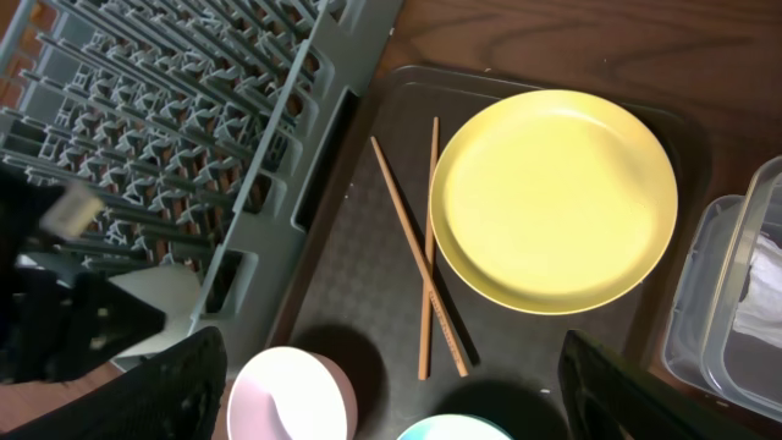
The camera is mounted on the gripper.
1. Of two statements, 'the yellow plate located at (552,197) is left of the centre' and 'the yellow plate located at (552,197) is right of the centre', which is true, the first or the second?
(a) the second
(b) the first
(a) the second
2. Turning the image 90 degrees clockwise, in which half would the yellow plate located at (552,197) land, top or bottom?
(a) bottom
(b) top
(a) bottom
